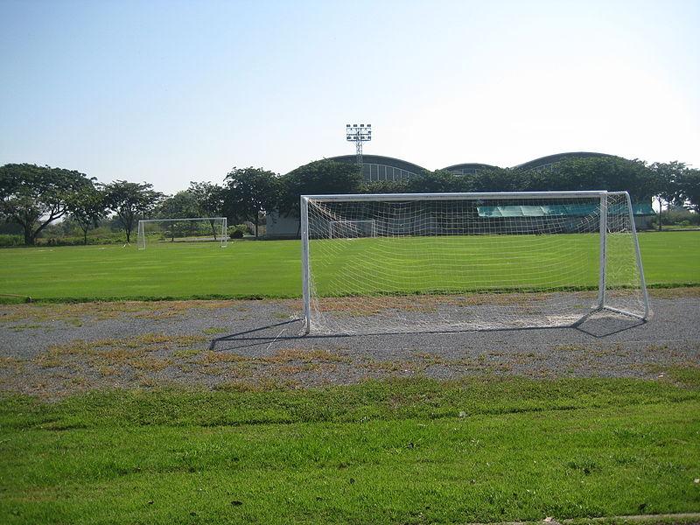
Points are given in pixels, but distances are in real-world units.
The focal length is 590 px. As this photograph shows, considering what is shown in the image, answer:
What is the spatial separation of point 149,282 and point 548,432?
18.6m

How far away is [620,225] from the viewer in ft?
48.0

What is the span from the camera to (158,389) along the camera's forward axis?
753 cm

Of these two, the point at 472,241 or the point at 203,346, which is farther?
the point at 472,241

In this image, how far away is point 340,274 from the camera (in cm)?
2208

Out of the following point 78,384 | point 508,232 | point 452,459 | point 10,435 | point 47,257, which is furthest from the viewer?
point 47,257

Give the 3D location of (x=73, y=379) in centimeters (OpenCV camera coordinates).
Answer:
(-382, 161, 815)

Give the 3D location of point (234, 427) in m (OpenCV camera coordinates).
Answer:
(-1.20, 1.71, 6.14)

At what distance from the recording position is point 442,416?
6312 millimetres

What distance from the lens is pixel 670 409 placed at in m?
6.27

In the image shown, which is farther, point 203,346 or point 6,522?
point 203,346

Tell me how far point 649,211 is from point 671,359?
74372mm

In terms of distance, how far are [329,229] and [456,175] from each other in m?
60.4

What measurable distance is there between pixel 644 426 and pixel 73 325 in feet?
36.6

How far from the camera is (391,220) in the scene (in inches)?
1523

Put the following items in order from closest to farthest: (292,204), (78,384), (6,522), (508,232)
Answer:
(6,522)
(78,384)
(508,232)
(292,204)

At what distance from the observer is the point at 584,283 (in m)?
18.4

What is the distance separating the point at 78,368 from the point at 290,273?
1460 cm

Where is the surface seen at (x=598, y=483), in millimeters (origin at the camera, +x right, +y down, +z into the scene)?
(1880, 1674, 4480)

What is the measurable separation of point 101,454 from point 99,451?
9 cm

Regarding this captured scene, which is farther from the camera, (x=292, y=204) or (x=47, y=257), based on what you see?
(x=292, y=204)

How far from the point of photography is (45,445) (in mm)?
5660

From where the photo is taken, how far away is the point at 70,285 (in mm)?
20922
